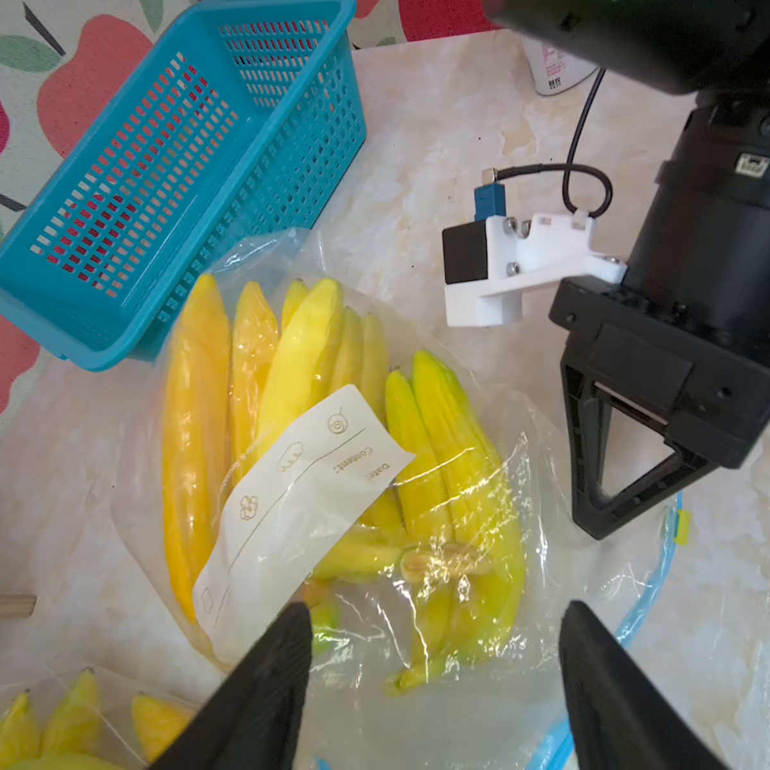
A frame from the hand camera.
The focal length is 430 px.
If the robot picked up the white bottle, it would carry it to the yellow banana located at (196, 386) by moving it to the left in the frame.
The vertical direction in the picture that takes the white bottle to the yellow banana is down.
versus the white bottle, the yellow banana in camera depth: closer
